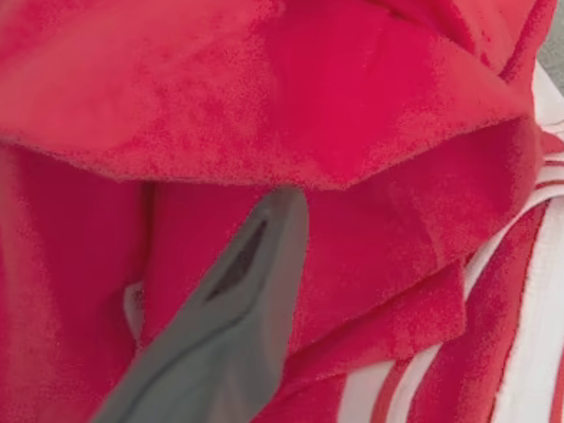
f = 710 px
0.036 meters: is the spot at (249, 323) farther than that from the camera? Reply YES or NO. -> YES
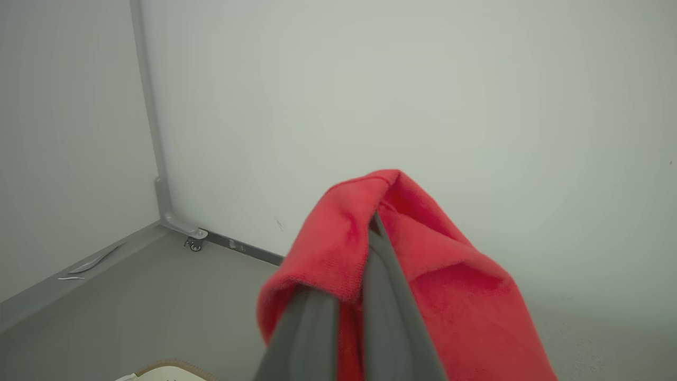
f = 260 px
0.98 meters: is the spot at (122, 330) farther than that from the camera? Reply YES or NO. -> NO
